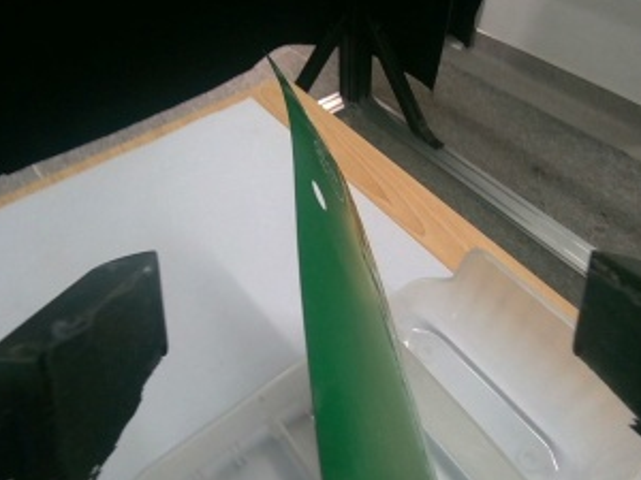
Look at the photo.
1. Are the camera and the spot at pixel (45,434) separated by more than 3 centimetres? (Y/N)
Y.
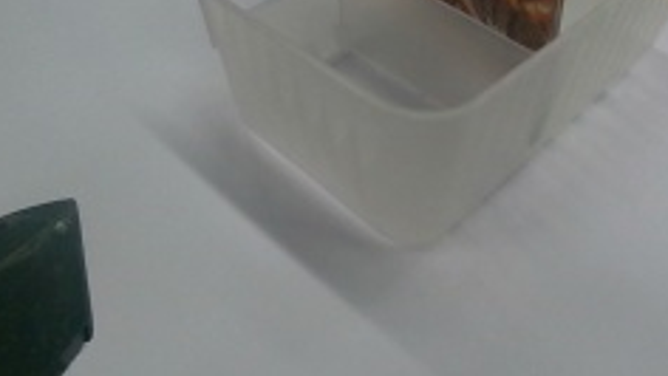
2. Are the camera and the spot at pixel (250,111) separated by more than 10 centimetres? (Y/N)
Y.
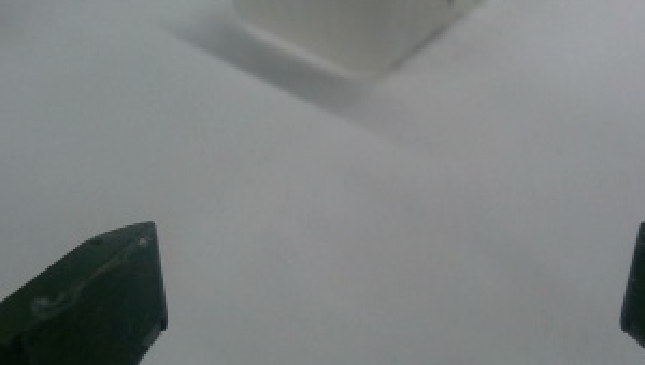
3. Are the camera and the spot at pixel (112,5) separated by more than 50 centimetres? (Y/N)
N.
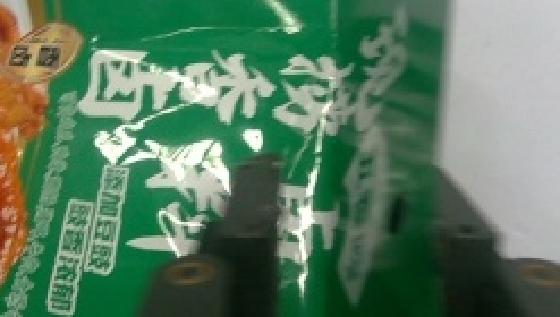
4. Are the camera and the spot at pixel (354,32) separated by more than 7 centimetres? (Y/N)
Y.
